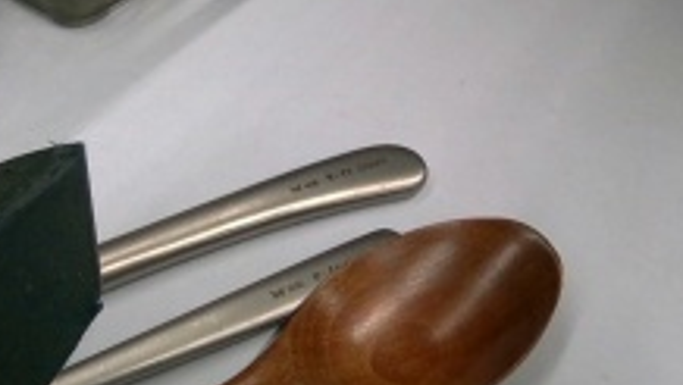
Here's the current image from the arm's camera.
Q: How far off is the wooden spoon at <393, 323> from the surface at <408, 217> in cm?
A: 4.6 cm.
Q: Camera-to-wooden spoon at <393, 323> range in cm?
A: 14.8 cm.
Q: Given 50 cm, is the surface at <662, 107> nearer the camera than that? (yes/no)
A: Yes.
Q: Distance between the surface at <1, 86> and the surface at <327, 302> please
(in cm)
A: 12.6 cm.
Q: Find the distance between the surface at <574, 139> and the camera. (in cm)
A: 21.4 cm.
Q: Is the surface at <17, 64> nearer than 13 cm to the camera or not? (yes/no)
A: No.
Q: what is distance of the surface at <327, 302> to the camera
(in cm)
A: 15.2 cm.
